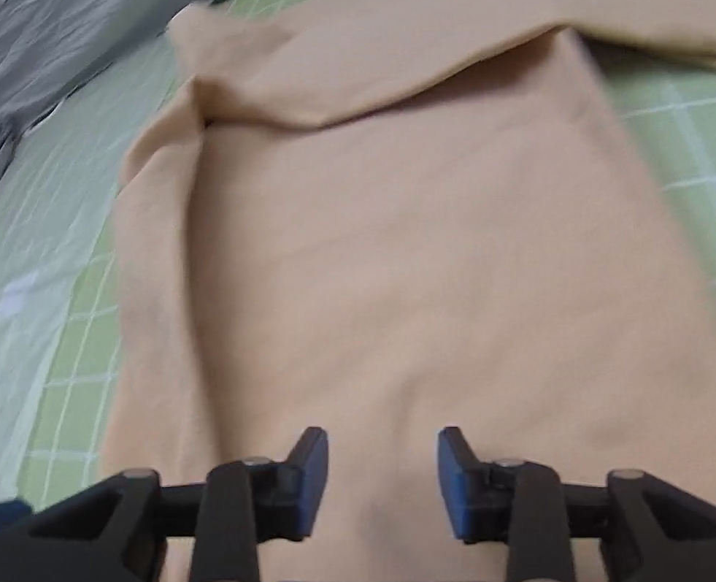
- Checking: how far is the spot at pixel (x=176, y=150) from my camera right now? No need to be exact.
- about 280 millimetres
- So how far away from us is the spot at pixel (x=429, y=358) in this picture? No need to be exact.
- about 189 millimetres
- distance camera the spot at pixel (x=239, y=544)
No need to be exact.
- about 66 millimetres
